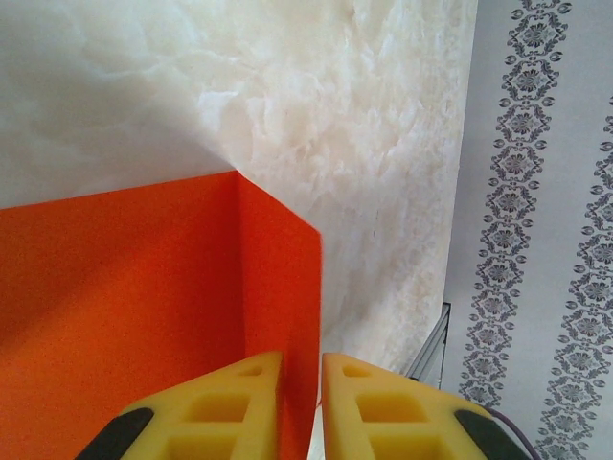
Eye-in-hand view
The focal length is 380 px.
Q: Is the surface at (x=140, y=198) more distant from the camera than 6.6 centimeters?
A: Yes.
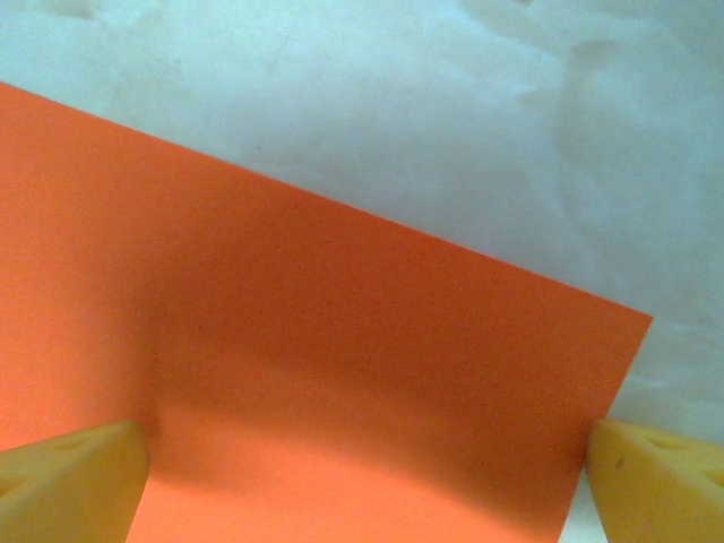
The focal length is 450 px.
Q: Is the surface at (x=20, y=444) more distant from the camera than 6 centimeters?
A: Yes.
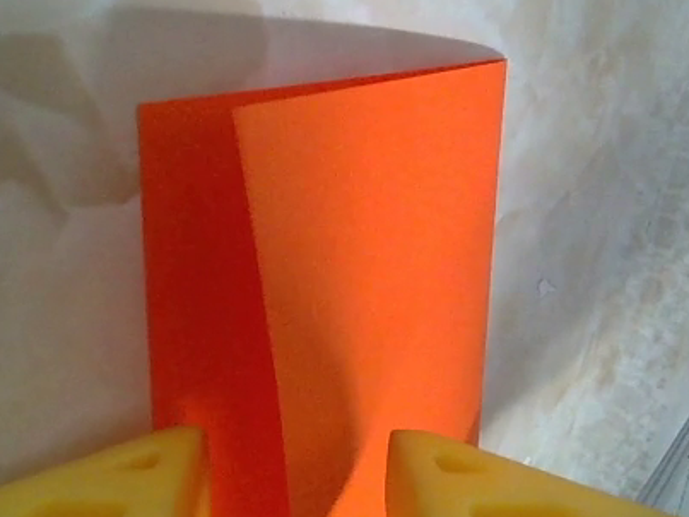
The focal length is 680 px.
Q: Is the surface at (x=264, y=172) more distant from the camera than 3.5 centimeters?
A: Yes.
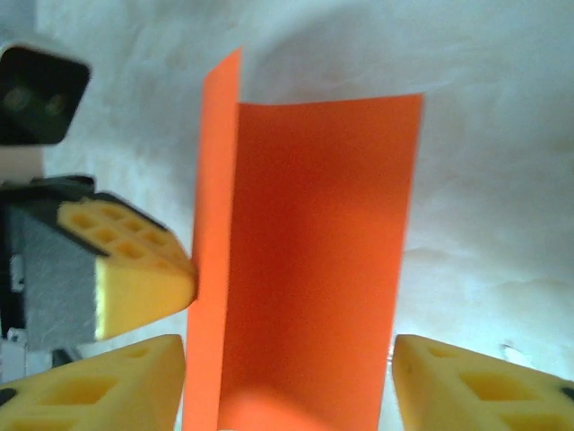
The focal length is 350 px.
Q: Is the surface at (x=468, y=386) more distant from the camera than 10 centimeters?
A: No.
